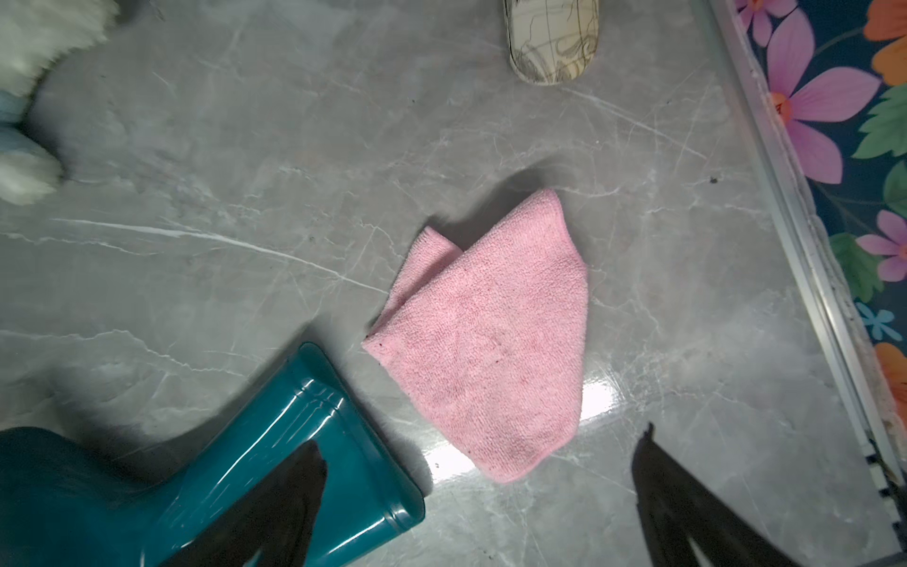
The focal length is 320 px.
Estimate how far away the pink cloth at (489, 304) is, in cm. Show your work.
Actual size ≈ 17.2 cm
Opposite edges: (424, 229), (580, 409)
Size in the image = √((580 − 424)² + (409 − 229)²) = 238 px
Depth = focal length × actual size ÷ size in the image = 320 × 17.2 ÷ 238 = 23.1 cm
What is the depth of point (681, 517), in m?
0.07
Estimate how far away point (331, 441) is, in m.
0.26
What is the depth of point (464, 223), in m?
0.25
